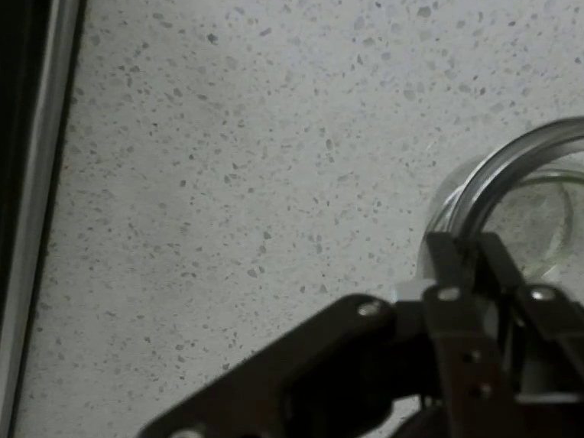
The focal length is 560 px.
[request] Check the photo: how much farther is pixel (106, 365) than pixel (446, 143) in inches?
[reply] approx. 2.3 in
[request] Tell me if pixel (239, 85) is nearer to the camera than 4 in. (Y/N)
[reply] N
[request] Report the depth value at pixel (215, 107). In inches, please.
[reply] approx. 9.7 in
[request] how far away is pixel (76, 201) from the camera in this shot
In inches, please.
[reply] approx. 10.6 in
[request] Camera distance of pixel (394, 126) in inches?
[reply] approx. 9.5 in
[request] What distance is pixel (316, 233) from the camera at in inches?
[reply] approx. 10.3 in
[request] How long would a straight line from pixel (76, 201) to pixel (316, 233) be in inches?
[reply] approx. 4.4 in
